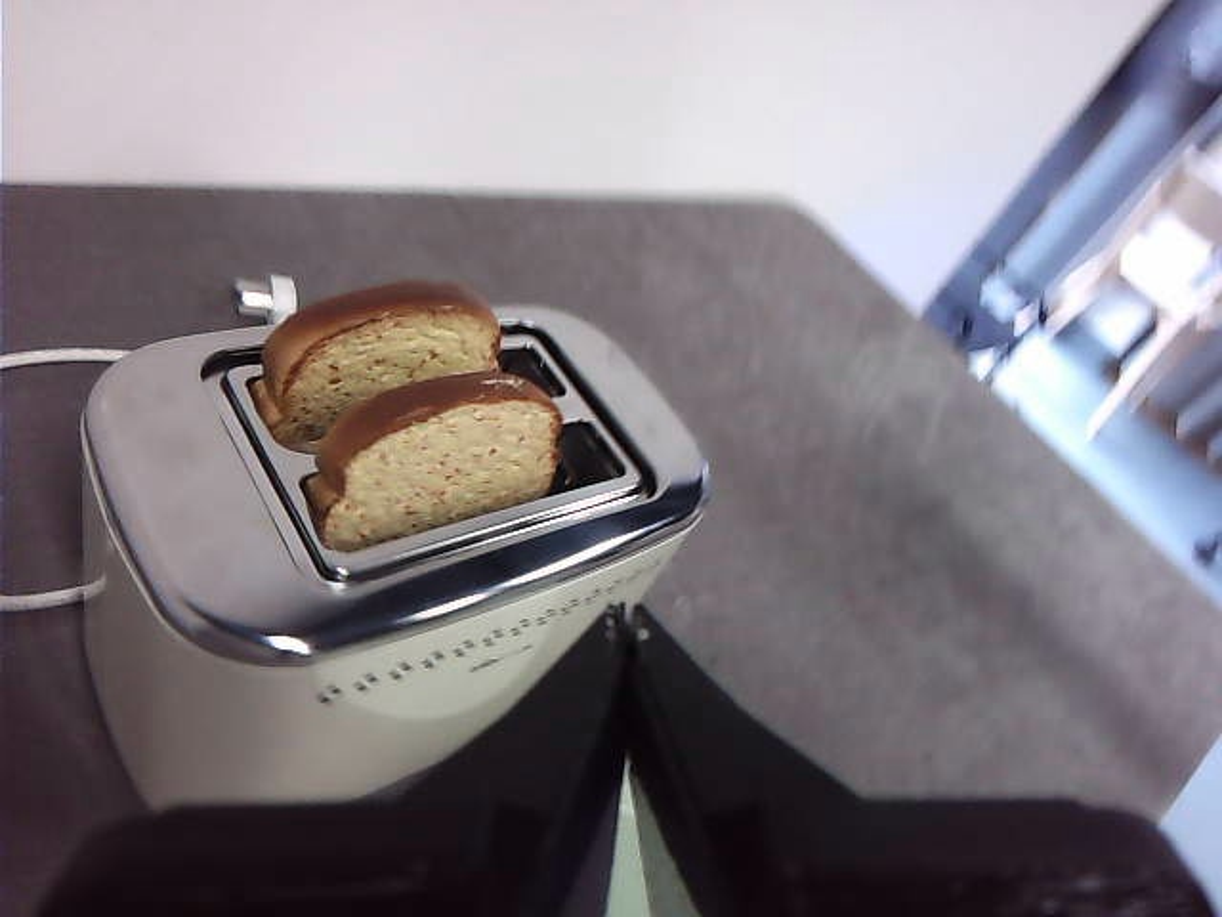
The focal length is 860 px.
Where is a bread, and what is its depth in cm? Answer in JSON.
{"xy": [430, 453], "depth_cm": 32.8}
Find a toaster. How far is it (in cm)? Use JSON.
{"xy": [273, 667], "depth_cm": 29.0}
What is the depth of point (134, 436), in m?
0.31
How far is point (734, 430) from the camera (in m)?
0.79
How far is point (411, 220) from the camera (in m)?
0.81
